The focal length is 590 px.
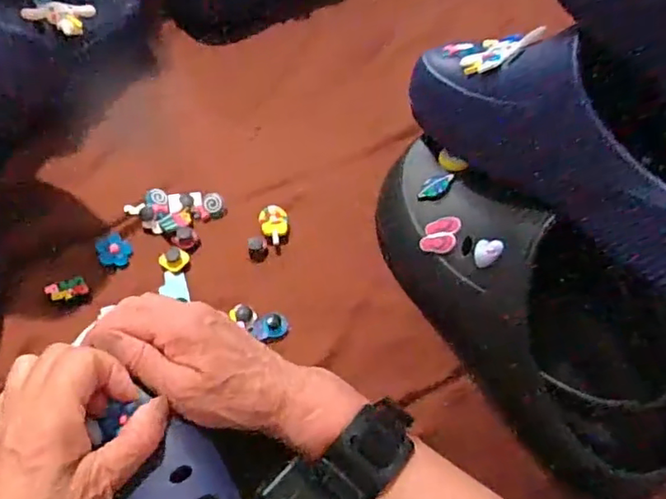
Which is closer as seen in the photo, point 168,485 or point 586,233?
point 168,485

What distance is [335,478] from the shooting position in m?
0.33

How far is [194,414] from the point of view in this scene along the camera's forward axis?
1.032ft

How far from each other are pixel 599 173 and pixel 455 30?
358 millimetres

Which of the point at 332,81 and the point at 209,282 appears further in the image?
the point at 332,81

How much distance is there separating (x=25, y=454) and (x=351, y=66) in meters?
0.45

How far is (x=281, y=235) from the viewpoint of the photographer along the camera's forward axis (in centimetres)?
45.1

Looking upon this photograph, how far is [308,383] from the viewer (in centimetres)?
34.4

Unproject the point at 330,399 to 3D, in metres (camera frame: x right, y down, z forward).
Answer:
(-0.001, 0.087, 0.340)

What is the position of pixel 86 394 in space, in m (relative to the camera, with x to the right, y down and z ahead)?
(-0.122, 0.072, 0.285)

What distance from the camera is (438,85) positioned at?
423mm

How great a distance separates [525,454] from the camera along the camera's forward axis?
38.8cm

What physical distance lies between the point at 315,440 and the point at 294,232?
0.19 metres

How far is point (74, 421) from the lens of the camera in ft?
0.90

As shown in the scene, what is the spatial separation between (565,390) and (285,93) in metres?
0.35

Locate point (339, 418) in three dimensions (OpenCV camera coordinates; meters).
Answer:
(0.003, 0.095, 0.332)

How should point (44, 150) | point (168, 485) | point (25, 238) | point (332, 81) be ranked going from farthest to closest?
point (332, 81) > point (44, 150) > point (25, 238) > point (168, 485)

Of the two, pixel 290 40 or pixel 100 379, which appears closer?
pixel 100 379

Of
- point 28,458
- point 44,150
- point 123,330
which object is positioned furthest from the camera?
point 44,150

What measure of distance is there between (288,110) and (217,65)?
0.09 metres

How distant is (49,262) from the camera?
0.41 m

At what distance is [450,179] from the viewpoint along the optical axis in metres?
0.43
